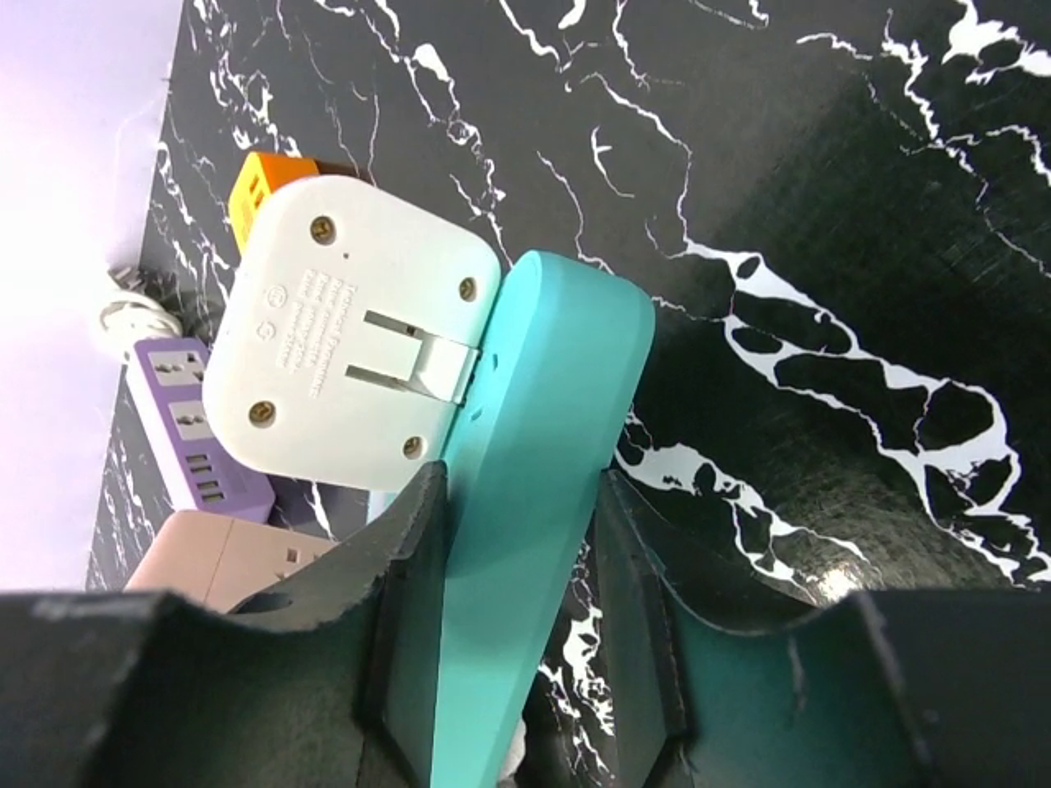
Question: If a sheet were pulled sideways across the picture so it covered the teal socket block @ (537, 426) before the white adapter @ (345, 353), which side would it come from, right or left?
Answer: right

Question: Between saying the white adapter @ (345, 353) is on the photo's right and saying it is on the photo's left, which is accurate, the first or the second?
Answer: the second

